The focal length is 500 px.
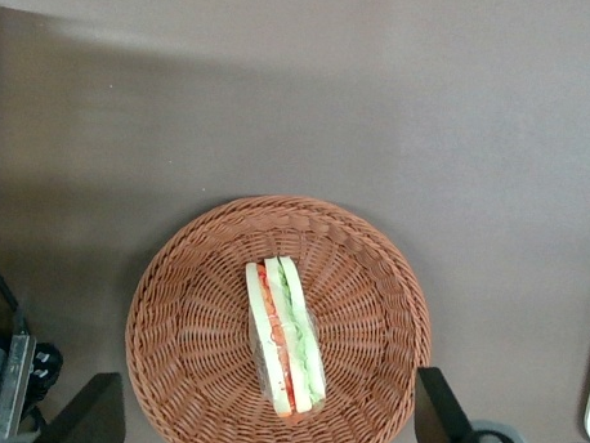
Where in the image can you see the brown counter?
[442, 83]

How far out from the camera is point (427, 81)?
507mm

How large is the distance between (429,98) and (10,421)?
0.50m

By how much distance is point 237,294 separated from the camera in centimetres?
52.2

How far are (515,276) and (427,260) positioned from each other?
101mm

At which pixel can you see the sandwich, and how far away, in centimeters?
[285,335], 44.9 centimeters

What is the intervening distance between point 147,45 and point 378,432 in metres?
0.46

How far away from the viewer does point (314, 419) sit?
1.780 ft

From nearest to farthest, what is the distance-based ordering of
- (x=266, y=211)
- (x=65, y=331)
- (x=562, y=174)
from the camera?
1. (x=266, y=211)
2. (x=562, y=174)
3. (x=65, y=331)

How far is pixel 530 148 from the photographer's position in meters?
0.51

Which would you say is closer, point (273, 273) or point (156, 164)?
point (273, 273)

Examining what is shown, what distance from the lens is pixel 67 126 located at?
20.72 inches

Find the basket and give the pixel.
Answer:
(186, 329)

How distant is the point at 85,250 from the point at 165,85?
0.19 metres

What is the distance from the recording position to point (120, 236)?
53.7 centimetres

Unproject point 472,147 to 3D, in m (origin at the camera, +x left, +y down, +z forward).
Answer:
(-0.188, -0.079, 0.514)

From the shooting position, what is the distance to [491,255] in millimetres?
526

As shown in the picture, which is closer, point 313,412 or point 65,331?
point 313,412

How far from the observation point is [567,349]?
0.54 m

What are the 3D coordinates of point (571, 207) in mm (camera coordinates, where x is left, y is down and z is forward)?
(-301, -14, 517)
